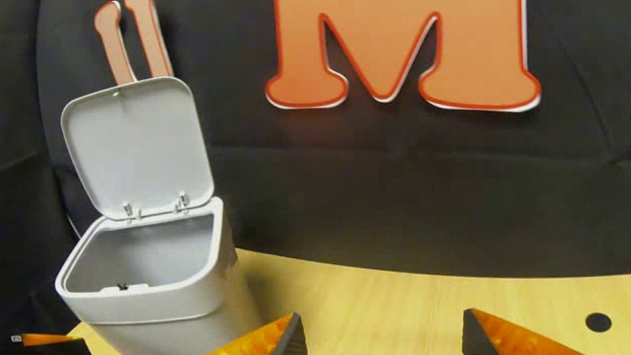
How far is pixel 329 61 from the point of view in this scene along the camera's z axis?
1.260 ft

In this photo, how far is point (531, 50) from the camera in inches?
11.23

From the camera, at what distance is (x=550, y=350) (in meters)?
0.079

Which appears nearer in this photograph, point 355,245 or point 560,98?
point 560,98

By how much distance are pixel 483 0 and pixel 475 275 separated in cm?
49.7

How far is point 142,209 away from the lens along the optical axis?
0.417 meters

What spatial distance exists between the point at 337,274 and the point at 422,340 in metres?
0.226

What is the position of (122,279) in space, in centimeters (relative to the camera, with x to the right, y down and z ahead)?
(-30.1, 16.9, 41.2)

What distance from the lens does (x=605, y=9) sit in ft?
0.700

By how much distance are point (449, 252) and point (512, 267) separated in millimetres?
124

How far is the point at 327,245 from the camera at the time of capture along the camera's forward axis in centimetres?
58.9

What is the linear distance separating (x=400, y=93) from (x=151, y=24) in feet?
1.417

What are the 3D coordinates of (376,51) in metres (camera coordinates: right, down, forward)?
(0.067, -0.169, 0.354)

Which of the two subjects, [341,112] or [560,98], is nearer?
[560,98]

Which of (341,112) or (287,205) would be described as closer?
(341,112)

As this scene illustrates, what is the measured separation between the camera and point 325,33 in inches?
14.31

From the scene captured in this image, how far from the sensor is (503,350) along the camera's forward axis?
0.089 meters

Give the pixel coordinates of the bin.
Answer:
(156, 282)
